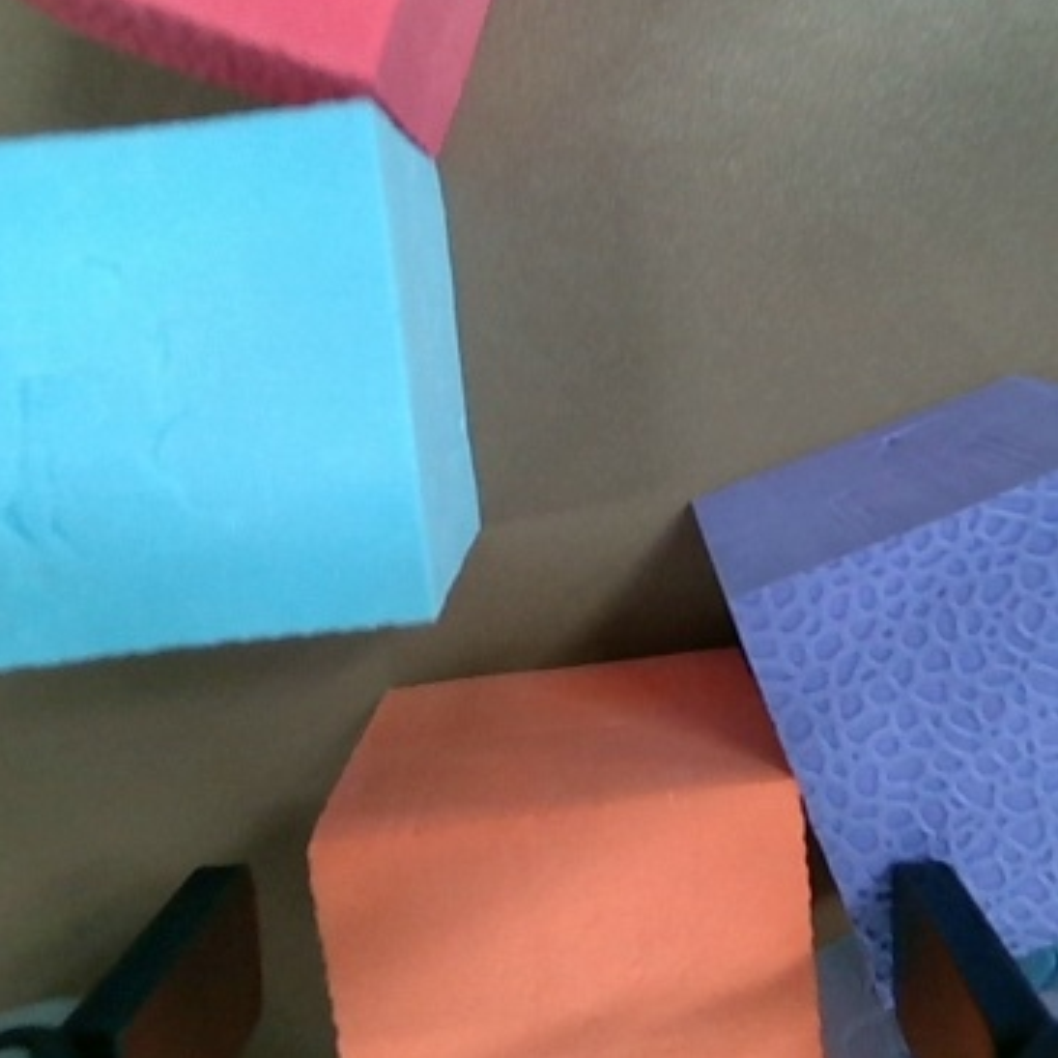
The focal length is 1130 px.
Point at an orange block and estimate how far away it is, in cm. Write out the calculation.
Pixel: (569, 908)
Edge pixels: (323, 947), (808, 905)
Span in the image = sqrt((808 - 323)^2 + (947 - 905)^2) = 487 px
True span ≈ 6.1 cm
Distance = focal length * true span / span in the image = 1130 * 6.1 / 487 = 14.2 cm
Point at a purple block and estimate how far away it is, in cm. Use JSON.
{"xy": [1024, 642], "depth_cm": 13.8}
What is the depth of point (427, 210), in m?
0.164
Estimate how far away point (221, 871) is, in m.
0.145
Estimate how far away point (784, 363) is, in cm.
19.2
